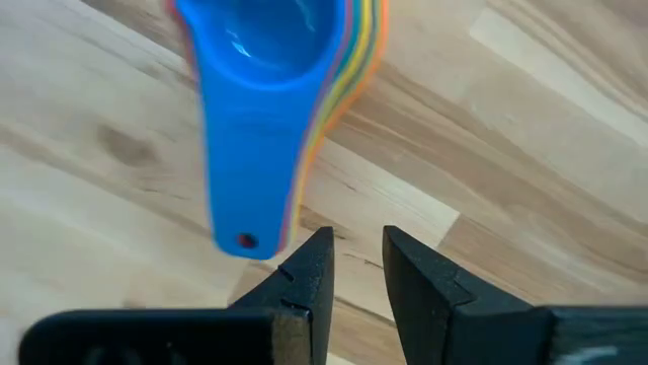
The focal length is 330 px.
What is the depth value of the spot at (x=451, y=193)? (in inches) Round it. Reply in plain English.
Close to 8 inches.

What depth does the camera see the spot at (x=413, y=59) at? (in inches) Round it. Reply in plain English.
Looks like 7 inches.

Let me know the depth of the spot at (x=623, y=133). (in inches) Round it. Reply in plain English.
Estimated at 8 inches.

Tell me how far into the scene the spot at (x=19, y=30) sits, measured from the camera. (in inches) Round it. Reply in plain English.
Approximately 7 inches.

